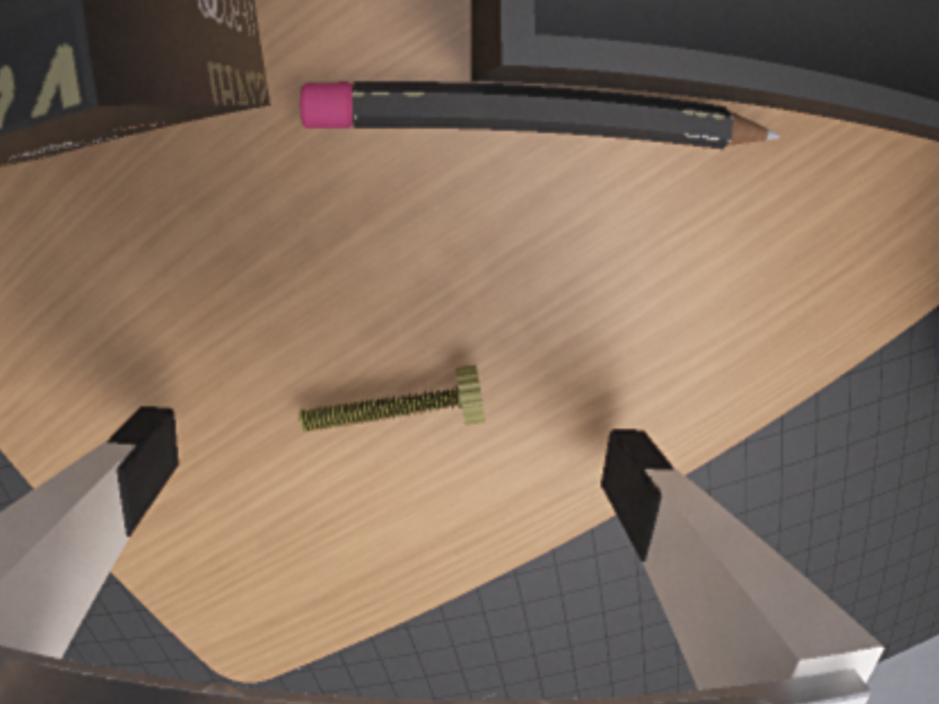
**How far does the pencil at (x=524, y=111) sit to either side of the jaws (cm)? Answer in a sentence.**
With respect to the gripper tips, the lateral displacement of the pencil at (x=524, y=111) is 2.9 cm right.

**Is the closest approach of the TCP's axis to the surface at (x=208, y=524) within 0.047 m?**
No.

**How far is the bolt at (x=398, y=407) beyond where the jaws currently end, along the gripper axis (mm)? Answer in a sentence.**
In the pointing direction, the distance still to close between the jaws and the bolt at (x=398, y=407) is 5 mm.

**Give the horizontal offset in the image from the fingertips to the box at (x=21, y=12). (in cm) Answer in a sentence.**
The left/right displacement of the box at (x=21, y=12) relative to the tool tip is 3.8 cm left.

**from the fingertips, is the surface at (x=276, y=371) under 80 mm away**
Yes.

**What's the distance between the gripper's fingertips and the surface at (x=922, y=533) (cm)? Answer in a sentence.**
The Euclidean distance from the gripper fingertips to the surface at (x=922, y=533) is 20.3 cm.

